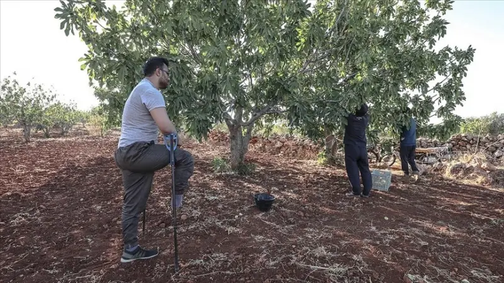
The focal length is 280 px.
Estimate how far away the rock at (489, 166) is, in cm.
605.1
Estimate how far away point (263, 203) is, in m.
3.43
